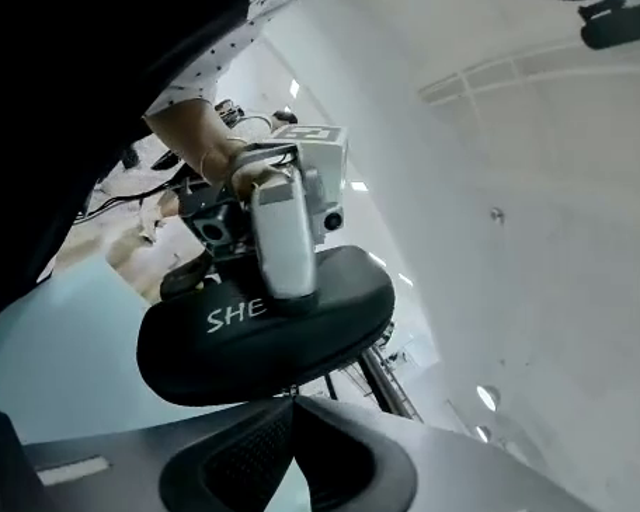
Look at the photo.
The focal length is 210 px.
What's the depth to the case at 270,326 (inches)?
3.4 in
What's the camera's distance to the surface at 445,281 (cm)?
350.4 cm
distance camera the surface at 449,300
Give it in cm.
365.2 cm
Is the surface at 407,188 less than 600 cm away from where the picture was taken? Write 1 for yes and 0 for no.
1
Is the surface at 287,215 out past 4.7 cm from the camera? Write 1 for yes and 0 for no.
1
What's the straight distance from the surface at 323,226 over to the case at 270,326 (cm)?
13.2 cm
